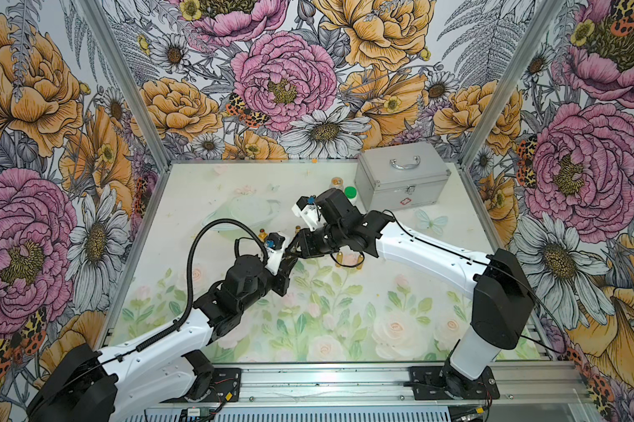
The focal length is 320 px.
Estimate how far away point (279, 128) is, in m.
1.158
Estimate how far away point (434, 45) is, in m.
0.930
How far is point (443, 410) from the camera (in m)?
0.727
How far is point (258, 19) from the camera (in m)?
0.873
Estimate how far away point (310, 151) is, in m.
1.255
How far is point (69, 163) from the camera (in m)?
0.770
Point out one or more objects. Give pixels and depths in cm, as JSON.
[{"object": "silver metal case", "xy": [413, 176], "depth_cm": 101.8}, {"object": "aluminium base rail", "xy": [329, 398], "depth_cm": 74.9}]
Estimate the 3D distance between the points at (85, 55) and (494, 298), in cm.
106.1
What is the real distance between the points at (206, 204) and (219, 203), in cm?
4.5
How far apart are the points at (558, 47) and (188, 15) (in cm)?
98.7
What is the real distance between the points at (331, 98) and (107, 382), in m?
0.932
